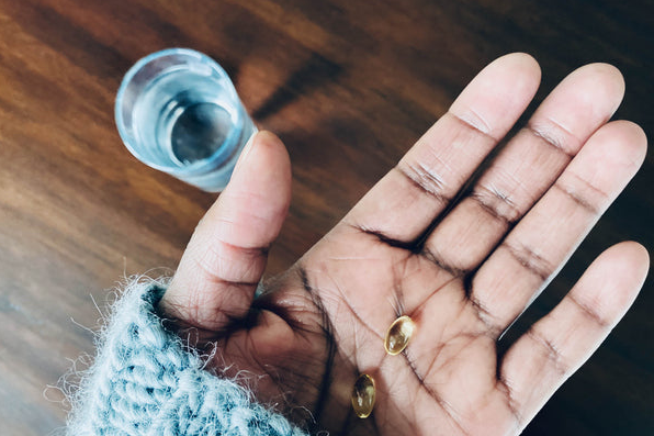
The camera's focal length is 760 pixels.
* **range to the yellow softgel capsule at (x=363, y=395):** 22 cm
